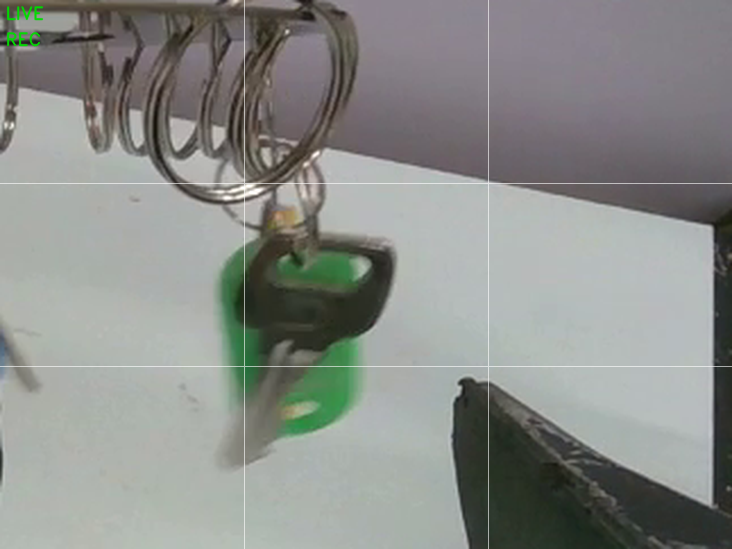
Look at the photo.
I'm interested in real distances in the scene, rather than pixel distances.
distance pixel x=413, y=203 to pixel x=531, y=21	0.150 m
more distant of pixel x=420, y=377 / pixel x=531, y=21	Pixel x=531, y=21
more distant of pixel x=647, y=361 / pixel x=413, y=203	Pixel x=413, y=203
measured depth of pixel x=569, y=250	0.658 m
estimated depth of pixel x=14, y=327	0.556 m
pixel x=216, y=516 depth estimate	0.475 m
